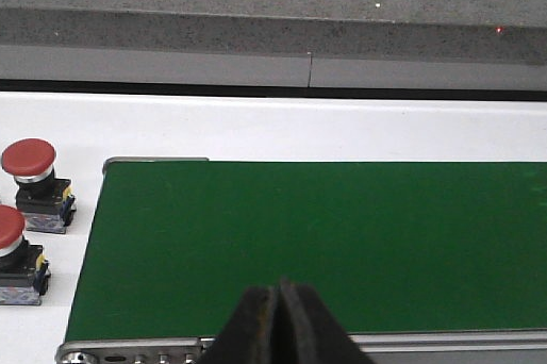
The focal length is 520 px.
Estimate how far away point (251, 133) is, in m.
0.536
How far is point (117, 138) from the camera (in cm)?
51.9
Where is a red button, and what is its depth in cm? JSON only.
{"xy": [29, 156], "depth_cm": 38.8}
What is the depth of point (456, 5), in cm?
54.4
